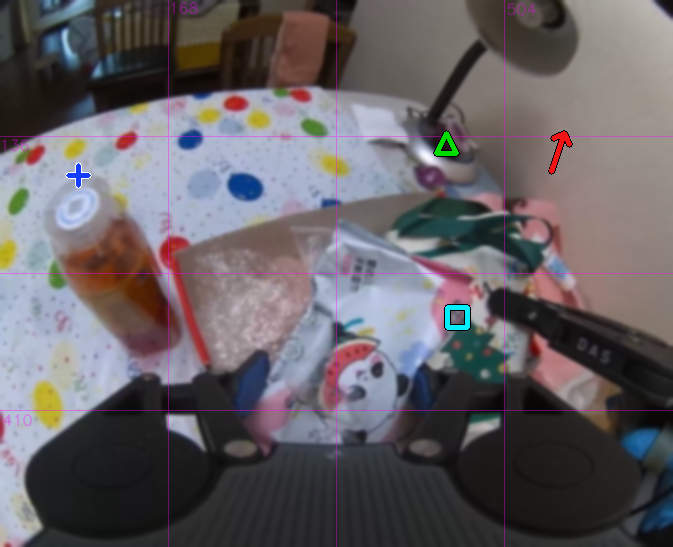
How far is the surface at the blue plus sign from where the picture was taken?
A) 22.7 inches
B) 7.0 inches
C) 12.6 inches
C
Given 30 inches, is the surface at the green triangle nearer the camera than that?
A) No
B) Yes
B
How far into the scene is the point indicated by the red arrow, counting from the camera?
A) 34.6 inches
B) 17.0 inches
B
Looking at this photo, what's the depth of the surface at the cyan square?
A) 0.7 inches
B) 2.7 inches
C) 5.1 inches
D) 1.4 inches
C
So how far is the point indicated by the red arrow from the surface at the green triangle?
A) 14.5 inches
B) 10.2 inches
B
